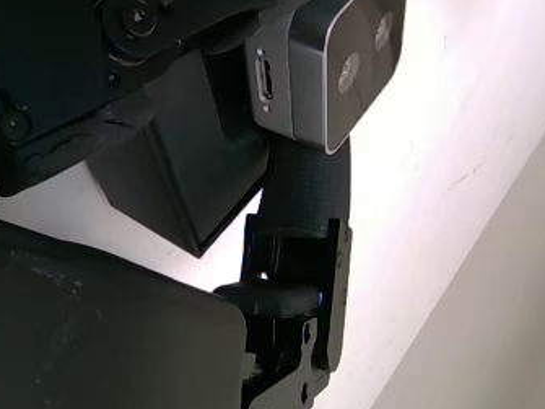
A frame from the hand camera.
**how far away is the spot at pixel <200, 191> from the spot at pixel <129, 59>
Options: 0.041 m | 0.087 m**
0.087 m

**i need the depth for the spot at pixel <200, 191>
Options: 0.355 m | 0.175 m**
0.175 m

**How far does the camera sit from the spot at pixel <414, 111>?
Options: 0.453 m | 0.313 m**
0.453 m

